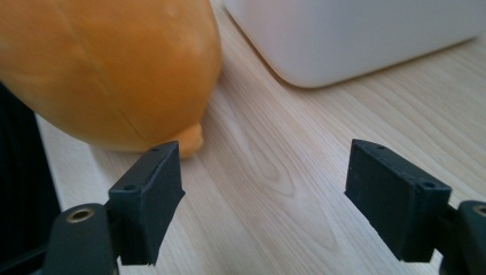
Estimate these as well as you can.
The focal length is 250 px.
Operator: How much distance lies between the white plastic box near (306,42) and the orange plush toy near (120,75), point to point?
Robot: Estimated: 0.121 m.
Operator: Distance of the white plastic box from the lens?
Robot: Its depth is about 0.168 m.
